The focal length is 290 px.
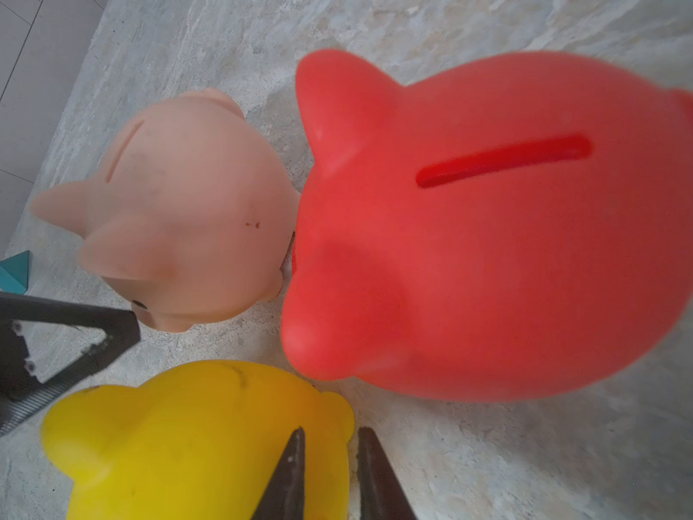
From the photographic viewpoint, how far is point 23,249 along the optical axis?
1.286ft

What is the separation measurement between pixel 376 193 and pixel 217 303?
11.4 cm

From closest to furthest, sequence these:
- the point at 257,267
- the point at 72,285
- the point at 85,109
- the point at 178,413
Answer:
the point at 178,413, the point at 257,267, the point at 72,285, the point at 85,109

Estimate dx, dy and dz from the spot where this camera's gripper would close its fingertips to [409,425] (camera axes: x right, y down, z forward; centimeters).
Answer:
(3.7, 2.6, 6.0)

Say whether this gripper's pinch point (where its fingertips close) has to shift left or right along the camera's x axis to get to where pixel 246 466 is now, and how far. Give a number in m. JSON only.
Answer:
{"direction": "left", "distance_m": 0.030}

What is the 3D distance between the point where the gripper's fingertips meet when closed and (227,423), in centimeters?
4.1

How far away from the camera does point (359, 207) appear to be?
0.251ft

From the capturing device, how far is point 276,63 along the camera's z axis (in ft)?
0.866

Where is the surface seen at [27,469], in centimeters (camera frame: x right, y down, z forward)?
(-33.0, 20.1, 27.3)

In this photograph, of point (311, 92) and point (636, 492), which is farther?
point (636, 492)

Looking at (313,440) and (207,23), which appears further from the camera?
(207,23)

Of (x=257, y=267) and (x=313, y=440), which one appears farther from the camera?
(x=257, y=267)

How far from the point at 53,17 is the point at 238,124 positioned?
0.623 metres

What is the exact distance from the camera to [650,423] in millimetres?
120

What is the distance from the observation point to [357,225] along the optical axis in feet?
0.249

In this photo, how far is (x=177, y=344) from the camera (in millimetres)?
231

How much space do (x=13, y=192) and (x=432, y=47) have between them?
0.684m

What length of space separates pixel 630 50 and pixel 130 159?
0.800 feet

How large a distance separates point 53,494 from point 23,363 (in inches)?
8.23

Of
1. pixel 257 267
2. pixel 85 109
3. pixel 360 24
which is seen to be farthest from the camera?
pixel 85 109

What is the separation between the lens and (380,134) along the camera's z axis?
8.0 cm

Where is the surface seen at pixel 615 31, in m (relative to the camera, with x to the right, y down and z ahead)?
(0.136, -0.108, 0.163)

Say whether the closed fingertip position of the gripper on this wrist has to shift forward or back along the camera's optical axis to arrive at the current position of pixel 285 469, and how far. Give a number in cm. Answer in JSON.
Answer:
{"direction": "back", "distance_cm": 2.0}

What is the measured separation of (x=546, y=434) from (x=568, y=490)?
0.067 ft

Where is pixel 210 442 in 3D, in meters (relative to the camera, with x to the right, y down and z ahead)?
(-0.047, 0.059, 0.096)

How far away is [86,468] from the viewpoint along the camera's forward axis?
0.092m

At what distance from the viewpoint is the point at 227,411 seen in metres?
0.106
